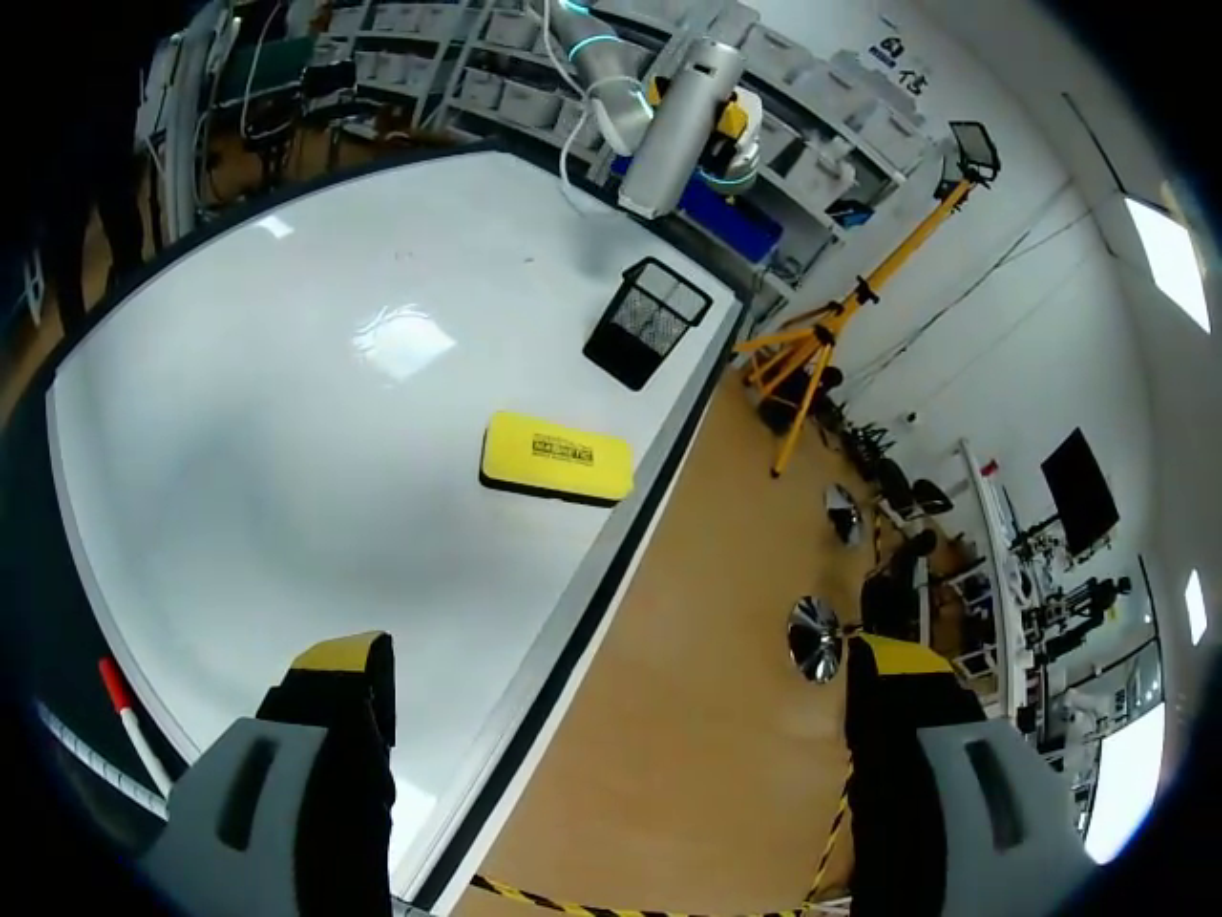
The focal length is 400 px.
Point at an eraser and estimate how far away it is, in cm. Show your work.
Pixel: (554, 459)
Endpoints: (483, 446), (632, 473)
Apparent size = √((632 - 483)² + (473 - 446)²) = 151 px
Actual size ≈ 10.9 cm
Distance from the camera = focal length · actual size / apparent size = 400 · 10.9 / 151 = 28.9 cm
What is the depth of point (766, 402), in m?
1.955
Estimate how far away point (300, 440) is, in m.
0.214
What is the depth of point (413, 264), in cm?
34.5
